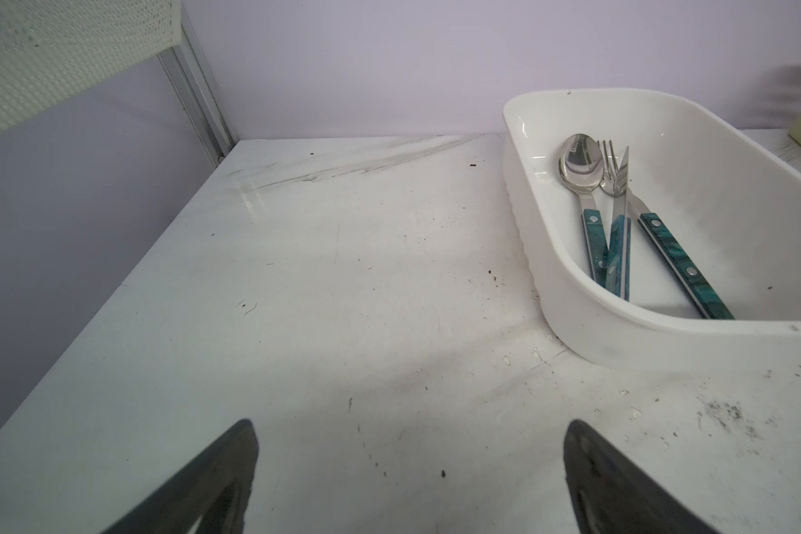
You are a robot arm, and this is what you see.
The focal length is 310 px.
The white tray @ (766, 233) is located 27.7 cm from the end effector's fingertips.
The gap from the gripper tips to the slim dark teal handle @ (709, 303) is around 21.5 cm.
Counting only the direction the gripper points, the spoon @ (579, 152) is ahead of the jaw tips by 25.7 cm.
Viewed through the wrist-mounted camera, the spoon @ (579, 152) is displaced vertically from the gripper's boresight by 4.4 cm up.
To grasp the spoon @ (579, 152), the jaws have to slide right.
